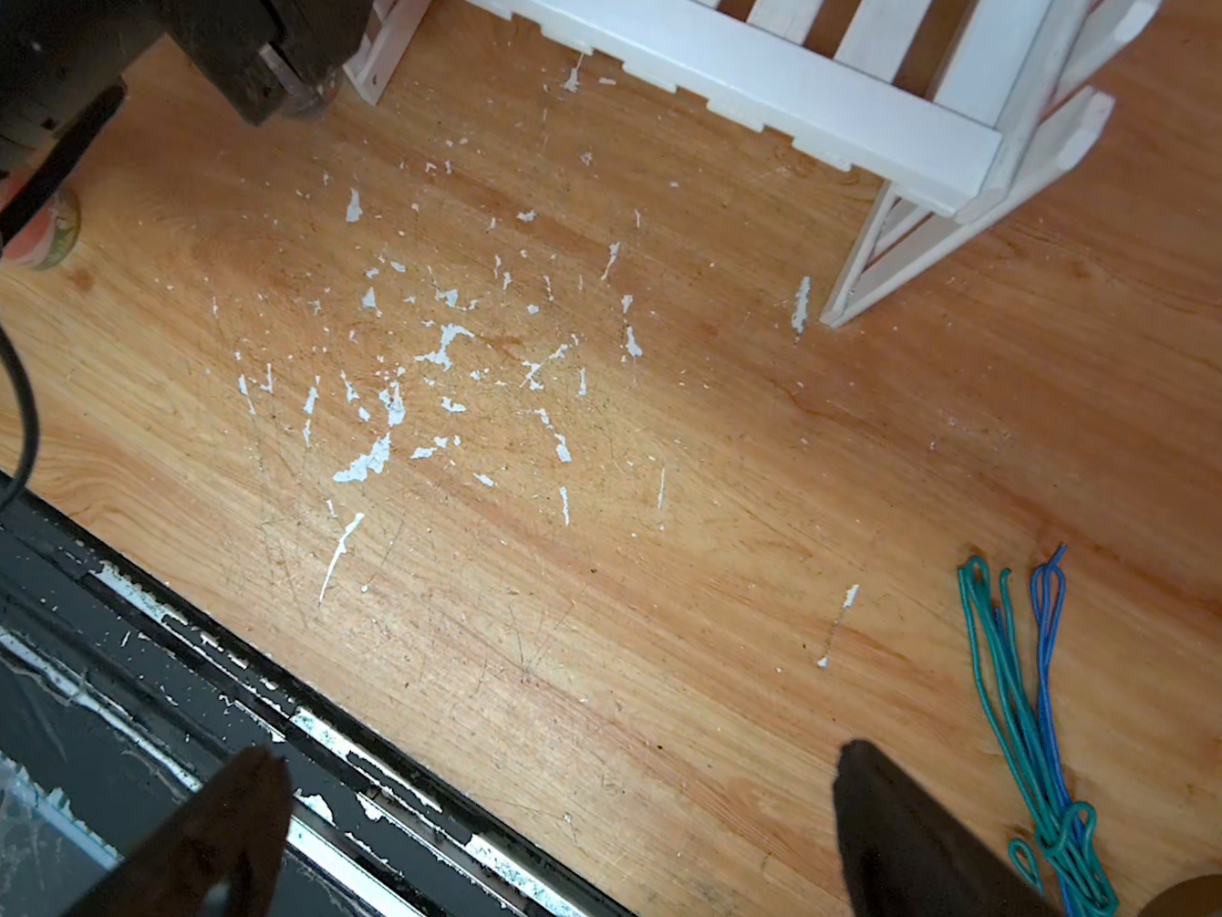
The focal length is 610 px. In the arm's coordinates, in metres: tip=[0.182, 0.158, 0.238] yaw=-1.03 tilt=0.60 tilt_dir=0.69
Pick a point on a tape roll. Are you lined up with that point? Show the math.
Tape roll: at (1208, 911)
Where the gripper would land, going straight down: (602, 592)
Error right in the image ~ 0.261 m
Error up in the image ~ -0.118 m
Image right, in the arm's axes = (cos(yaw), sin(yaw)) = (cos(-1.03), sin(-1.03)) = (0.515, -0.857)
Image up, in the arm's axes = (-sin(yaw), cos(yaw)) = (0.857, 0.515)
Move = error right * image right + error up * image up = 0.261 * (0.515, -0.857) + (-0.118) * (0.857, 0.515) = (0.033, -0.284) m
Target = tip + move = (0.182, 0.158) + (0.033, -0.284) = (0.215, -0.126) m
Length of the move = sqrt(0.033**2 + (-0.284)**2) = 0.286 m
Lined up (within 0.02 m)? 0.286 >= 0.02, so no
